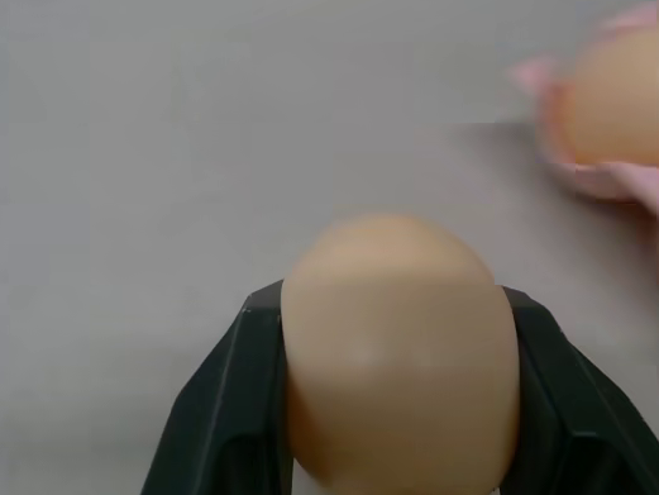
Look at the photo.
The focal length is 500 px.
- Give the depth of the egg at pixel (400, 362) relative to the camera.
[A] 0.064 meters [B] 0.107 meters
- A
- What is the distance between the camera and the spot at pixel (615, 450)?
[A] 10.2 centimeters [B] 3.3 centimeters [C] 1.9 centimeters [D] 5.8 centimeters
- D
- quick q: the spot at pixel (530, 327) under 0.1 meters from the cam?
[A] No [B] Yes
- B
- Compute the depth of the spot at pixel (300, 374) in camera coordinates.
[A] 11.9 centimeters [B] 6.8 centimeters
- B
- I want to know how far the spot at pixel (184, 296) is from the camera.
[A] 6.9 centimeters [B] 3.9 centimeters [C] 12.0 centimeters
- C
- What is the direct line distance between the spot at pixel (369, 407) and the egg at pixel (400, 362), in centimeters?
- 0.7 centimeters.
